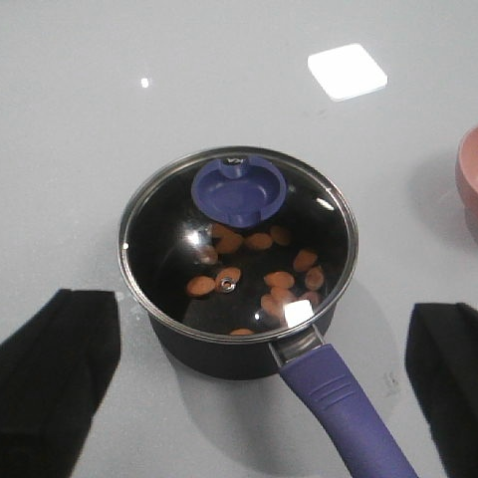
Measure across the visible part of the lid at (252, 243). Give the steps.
Real size ≈ 16.7 cm
Opposite edges: (119, 243), (356, 243)
Size in the image = 356 − 119 = 237 px
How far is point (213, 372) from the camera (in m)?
0.37
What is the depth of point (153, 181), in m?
0.37
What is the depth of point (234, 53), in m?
0.62
